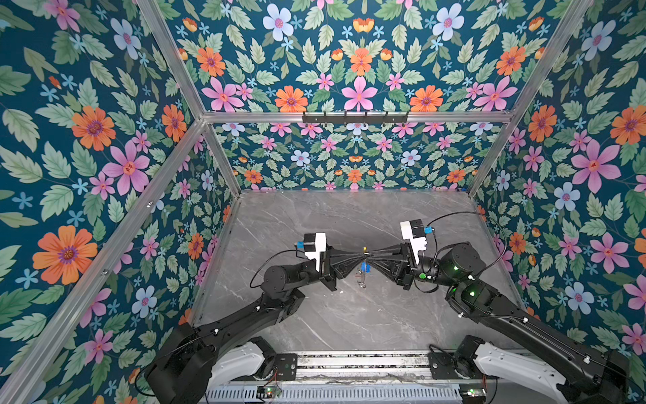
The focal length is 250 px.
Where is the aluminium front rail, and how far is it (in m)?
(382, 369), 0.760 m
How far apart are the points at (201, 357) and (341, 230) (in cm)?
73.4
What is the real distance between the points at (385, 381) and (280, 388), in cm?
31.0
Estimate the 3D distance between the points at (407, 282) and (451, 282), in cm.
9.2
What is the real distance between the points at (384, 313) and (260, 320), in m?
0.476
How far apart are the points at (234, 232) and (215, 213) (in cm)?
12.4
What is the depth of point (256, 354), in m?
0.620
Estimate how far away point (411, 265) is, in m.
0.528
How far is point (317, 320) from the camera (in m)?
0.849
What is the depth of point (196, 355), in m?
0.411
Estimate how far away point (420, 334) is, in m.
0.819
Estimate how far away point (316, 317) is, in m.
0.853
